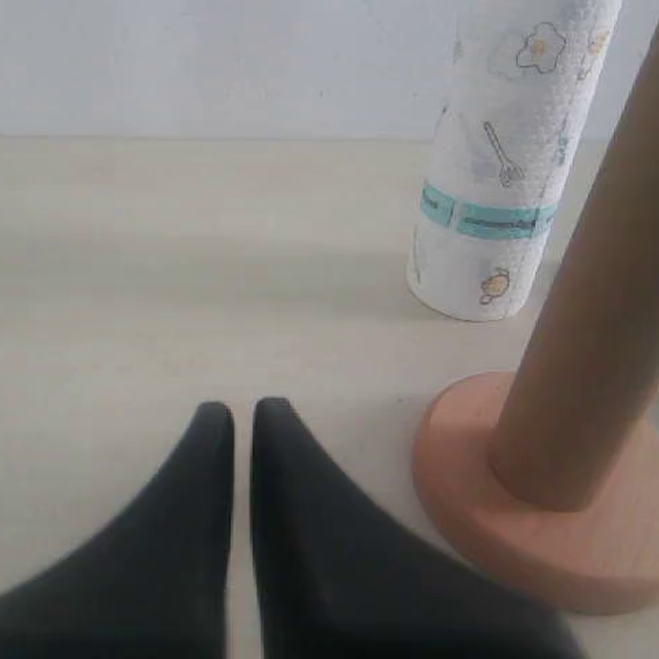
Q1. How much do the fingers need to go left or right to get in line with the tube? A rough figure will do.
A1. right by 5 inches

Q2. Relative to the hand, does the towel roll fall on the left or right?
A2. right

